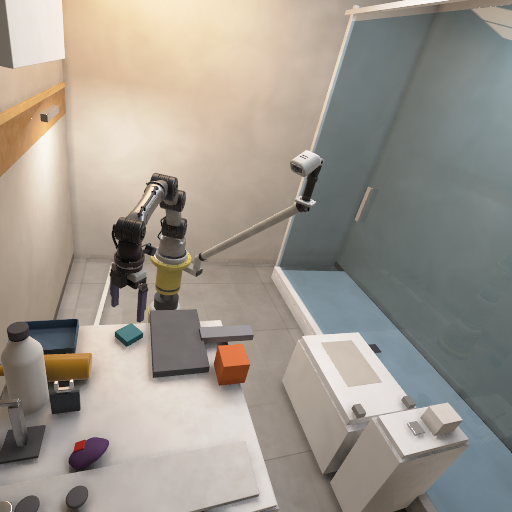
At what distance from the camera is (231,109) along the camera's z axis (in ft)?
8.000

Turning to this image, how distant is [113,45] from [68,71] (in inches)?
12.94

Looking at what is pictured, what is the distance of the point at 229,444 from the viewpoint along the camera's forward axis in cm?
77.9

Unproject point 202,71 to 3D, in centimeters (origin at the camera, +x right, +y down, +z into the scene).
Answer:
(-37.5, -129.2, 224.9)

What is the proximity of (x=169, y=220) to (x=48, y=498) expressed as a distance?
876mm

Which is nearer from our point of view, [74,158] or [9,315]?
[9,315]

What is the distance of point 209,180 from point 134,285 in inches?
79.76

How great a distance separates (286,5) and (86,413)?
2600mm

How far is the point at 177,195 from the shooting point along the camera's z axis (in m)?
1.126

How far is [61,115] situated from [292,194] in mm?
1865

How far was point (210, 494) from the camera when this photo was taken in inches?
26.75

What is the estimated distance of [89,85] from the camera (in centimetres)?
210.0

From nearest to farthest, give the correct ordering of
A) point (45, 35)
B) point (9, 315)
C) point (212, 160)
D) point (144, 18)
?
point (45, 35) < point (9, 315) < point (144, 18) < point (212, 160)

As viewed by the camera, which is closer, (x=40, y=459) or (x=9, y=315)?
(x=40, y=459)

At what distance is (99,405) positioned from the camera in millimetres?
800

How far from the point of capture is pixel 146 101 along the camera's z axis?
2244 millimetres

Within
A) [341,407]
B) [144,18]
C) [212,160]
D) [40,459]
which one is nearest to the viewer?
[40,459]

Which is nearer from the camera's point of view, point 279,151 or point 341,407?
point 341,407

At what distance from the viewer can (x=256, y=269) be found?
318.8cm

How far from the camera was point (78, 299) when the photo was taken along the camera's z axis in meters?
2.284

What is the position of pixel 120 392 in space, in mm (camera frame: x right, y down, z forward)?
(-355, 358, 842)

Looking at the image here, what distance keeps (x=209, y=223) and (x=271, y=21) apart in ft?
5.176

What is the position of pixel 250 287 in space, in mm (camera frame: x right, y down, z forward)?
(-50, 284, 2895)
